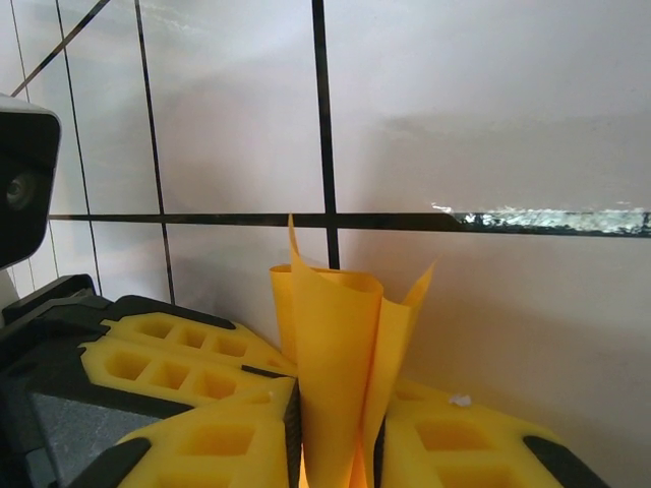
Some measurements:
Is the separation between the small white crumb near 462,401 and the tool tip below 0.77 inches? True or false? False
